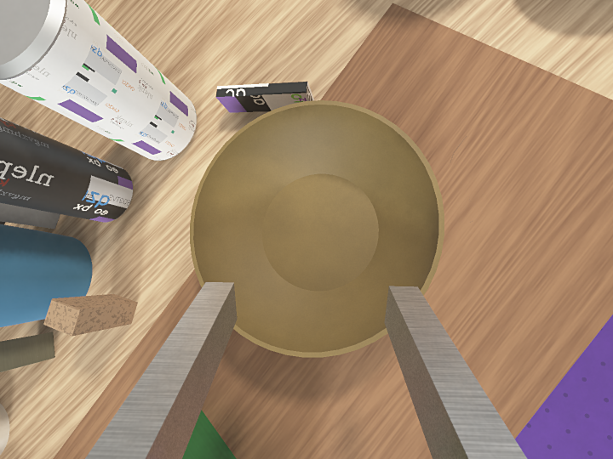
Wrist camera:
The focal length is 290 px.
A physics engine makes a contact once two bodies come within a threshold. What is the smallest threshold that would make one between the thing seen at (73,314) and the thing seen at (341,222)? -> 9 centimetres
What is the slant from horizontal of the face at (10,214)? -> 90 deg
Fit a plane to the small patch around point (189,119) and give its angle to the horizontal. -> 90 deg
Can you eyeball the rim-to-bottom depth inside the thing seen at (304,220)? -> 4 centimetres
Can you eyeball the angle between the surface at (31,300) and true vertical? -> 2 deg
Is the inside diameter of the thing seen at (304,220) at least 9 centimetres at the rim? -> yes
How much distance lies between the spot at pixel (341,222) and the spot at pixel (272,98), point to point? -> 11 centimetres
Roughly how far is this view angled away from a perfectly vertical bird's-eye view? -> 16 deg
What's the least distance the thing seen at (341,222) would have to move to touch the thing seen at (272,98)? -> 3 centimetres
